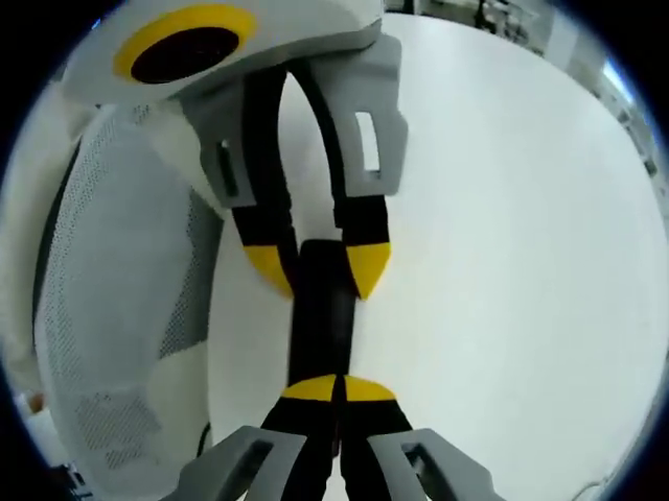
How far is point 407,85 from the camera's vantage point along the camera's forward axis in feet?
0.565

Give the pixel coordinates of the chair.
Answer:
(114, 313)

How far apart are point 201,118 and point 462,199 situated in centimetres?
17.1

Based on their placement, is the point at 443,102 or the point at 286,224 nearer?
the point at 286,224

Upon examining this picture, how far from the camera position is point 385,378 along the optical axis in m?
0.129

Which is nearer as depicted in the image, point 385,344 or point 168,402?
point 385,344

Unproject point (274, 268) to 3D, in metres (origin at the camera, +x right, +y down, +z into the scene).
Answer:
(-0.034, 0.001, 0.119)

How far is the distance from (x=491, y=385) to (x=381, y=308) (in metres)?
0.105

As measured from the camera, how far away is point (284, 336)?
14.6 cm

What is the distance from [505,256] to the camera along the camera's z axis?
0.127 metres

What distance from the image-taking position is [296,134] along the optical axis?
0.179 m

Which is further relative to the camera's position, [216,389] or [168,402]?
[168,402]

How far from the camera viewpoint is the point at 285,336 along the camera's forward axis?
14.6cm

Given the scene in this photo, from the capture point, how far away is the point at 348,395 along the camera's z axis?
8.1 centimetres

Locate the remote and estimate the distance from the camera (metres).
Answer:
(323, 313), 0.129 metres

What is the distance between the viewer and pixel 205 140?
7.3cm

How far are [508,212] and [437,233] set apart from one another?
0.229 ft

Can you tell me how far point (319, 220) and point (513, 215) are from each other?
0.512ft

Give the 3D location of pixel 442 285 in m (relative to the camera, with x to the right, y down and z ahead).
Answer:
(0.071, 0.012, 0.133)
